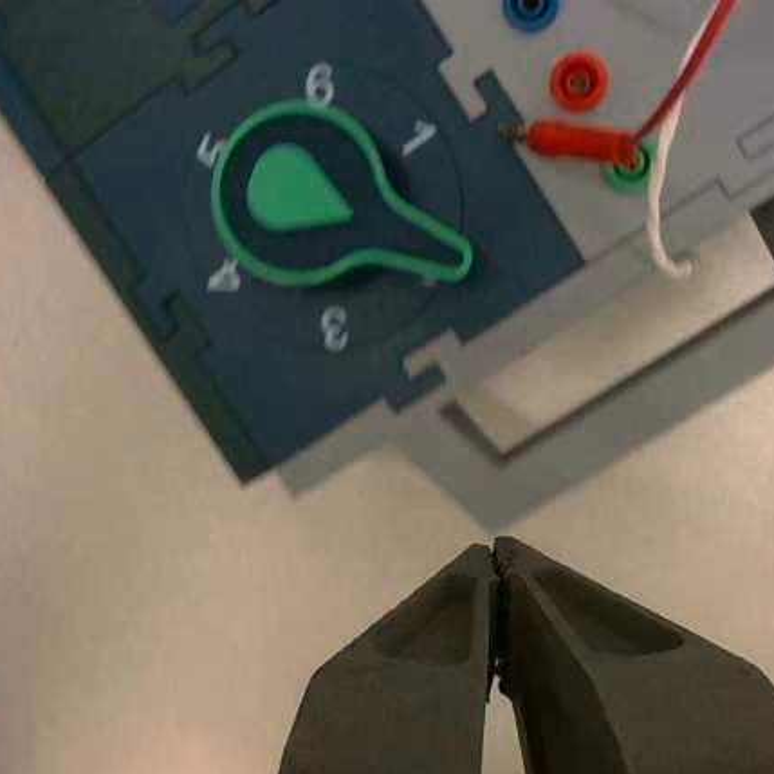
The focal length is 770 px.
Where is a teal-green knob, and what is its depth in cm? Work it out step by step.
Pixel: (311, 197)
Opposite edges: (339, 111), (343, 274)
Span in pixels = sqrt((343 - 339)**2 + (274 - 111)**2) = 163 px
Physical span ~ 3.7 cm
Distance = focal length * physical span / span in pixels = 770 * 3.7 / 163 = 17.5 cm
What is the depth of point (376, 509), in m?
0.295
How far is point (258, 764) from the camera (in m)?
0.316
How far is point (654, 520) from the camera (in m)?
0.285
